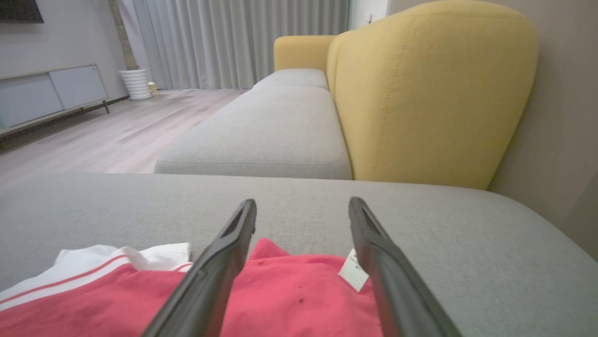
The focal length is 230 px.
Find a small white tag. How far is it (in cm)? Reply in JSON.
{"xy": [352, 273], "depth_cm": 20.9}
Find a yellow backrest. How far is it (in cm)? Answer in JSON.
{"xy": [437, 64], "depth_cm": 41.3}
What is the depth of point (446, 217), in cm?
34.2
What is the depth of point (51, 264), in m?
0.26
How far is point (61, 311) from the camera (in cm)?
17.4
